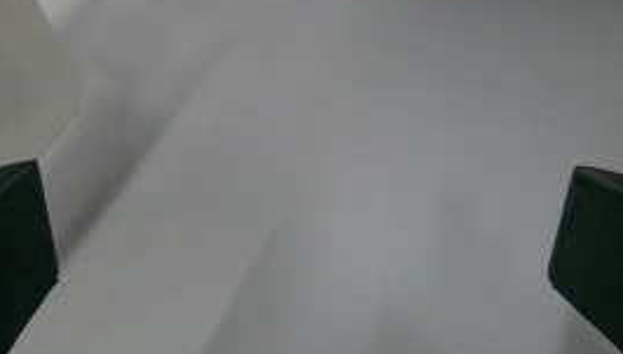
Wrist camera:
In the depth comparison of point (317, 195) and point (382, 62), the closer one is point (317, 195).
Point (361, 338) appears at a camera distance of 13.0 centimetres.
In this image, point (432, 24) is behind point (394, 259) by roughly 4.6 centimetres.
